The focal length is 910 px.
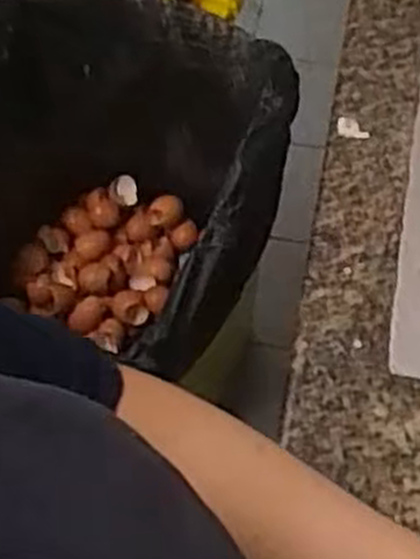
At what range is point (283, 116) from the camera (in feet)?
2.968

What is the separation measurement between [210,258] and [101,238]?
39.5cm

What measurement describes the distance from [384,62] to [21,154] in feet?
1.950

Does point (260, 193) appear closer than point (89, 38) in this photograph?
Yes

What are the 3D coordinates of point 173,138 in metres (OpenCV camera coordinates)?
(-0.045, -0.173, 1.109)

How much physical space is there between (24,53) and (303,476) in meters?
0.730

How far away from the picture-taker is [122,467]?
0.299 m

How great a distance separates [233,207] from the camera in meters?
0.880

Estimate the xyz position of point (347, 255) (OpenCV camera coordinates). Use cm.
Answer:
(9.6, -1.7, 63.1)

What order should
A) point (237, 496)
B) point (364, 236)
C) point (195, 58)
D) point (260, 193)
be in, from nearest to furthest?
point (237, 496) → point (364, 236) → point (260, 193) → point (195, 58)

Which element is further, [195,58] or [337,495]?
[195,58]

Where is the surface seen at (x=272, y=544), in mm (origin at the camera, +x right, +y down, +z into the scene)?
(28, 116, 412)

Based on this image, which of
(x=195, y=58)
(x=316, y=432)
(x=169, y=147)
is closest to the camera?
(x=316, y=432)

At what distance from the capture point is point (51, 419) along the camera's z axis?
0.285 metres

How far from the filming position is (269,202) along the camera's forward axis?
0.916 meters

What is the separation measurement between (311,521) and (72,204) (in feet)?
2.859

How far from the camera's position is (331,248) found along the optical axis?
633mm

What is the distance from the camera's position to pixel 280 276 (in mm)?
1604

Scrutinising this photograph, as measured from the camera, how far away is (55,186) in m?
1.213

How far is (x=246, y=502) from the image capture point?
41.8cm

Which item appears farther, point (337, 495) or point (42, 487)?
point (337, 495)

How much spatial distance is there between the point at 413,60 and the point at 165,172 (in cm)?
54.1

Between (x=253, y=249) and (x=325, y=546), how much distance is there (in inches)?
20.51
